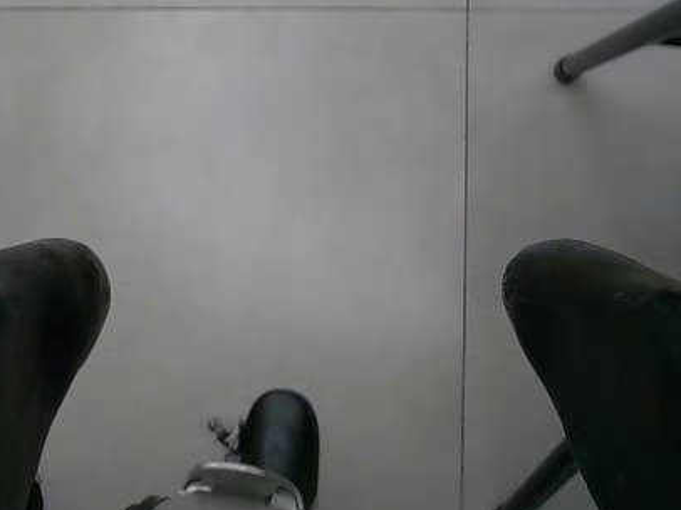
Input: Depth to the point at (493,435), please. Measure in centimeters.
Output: That's 64.9 centimeters.
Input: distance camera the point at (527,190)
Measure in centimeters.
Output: 66.6 centimeters from the camera.
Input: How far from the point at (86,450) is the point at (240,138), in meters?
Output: ~0.341 meters
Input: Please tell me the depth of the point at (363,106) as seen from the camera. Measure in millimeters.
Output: It's 672 millimeters away.
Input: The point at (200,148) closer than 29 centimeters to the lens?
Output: nope
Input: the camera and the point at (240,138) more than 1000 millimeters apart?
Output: nope
